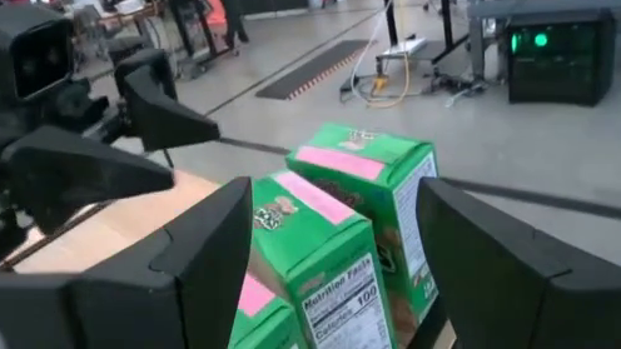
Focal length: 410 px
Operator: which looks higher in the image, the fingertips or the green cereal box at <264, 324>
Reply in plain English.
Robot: The fingertips are higher in the image.
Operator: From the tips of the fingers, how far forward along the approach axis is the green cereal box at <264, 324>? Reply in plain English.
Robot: 10 millimeters.
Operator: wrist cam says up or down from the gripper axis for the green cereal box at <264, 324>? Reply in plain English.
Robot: Shift down, then it points at the green cereal box at <264, 324>.
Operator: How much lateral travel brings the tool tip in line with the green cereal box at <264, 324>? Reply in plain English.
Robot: 22 millimeters left to line up with the green cereal box at <264, 324>.
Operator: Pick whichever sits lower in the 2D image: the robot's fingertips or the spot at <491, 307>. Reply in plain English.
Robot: In the 2D image, the spot at <491, 307> appears lower than the robot's fingertips.
